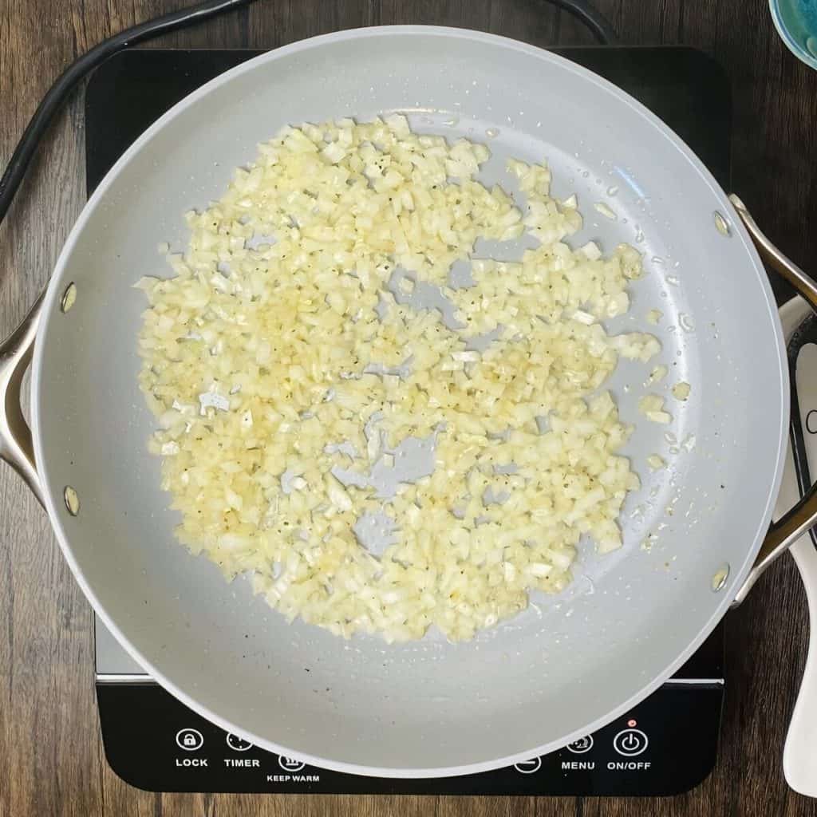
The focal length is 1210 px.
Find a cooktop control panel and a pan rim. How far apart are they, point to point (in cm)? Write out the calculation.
Cooktop control panel: pixel (572, 770), depth ≈ 55.6 cm
Pan rim: pixel (495, 42), depth ≈ 51.4 cm
Difference in the image plane ≈ 32.4 cm
Depth difference = 55.6 - 51.4 = 4.2 cm
Total distance = √(difference in the image plane² + depth difference²) = √(32.4² + 4.2²) = 32.7 cm
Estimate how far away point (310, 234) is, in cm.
55.1
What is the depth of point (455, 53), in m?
0.542
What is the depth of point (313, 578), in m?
0.561
